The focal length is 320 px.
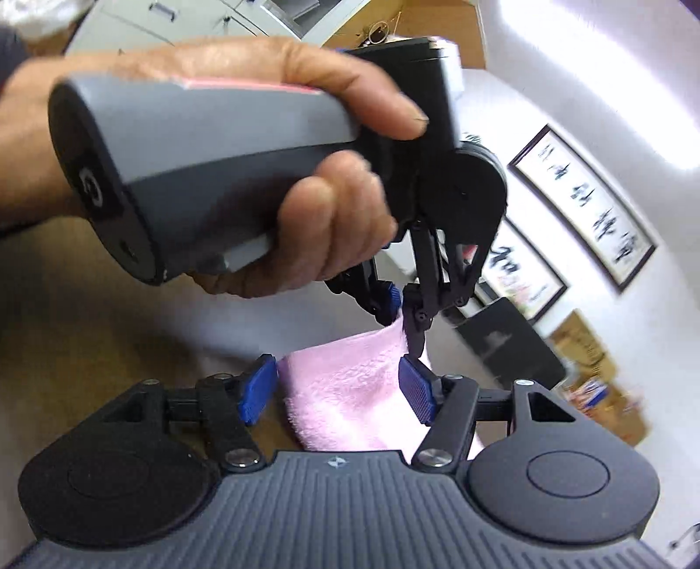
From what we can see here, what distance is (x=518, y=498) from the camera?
0.042m

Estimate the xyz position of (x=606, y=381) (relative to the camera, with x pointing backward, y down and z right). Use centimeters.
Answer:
(-159.4, 64.4, 180.1)

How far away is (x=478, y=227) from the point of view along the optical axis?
5.51 inches

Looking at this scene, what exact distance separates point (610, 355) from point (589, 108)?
1621mm

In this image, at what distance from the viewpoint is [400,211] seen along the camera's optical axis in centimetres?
14.9

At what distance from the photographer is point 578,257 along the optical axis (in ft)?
5.753

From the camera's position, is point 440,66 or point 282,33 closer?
point 440,66

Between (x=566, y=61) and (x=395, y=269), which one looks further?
(x=566, y=61)

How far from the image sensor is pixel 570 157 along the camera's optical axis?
5.721 feet

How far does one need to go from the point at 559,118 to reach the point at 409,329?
97.34 inches

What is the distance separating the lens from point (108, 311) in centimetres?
13.6

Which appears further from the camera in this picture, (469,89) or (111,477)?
(469,89)

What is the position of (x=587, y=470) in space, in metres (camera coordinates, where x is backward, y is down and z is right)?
(-0.043, 0.036, 0.049)

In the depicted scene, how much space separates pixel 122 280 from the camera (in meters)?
0.157

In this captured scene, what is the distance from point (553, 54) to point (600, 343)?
186.1cm

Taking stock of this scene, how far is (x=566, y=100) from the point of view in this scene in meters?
1.494

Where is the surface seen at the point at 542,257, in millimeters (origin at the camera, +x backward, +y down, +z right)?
(-1859, -194, 1338)

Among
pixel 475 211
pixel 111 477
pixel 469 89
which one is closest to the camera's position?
pixel 111 477

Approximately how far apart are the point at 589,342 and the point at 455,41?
7.495ft

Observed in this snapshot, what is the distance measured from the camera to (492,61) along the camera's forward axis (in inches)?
71.05

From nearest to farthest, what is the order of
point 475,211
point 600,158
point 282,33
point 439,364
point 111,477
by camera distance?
point 111,477
point 475,211
point 439,364
point 282,33
point 600,158

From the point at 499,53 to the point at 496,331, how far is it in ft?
6.424

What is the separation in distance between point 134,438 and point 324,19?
55.38 inches
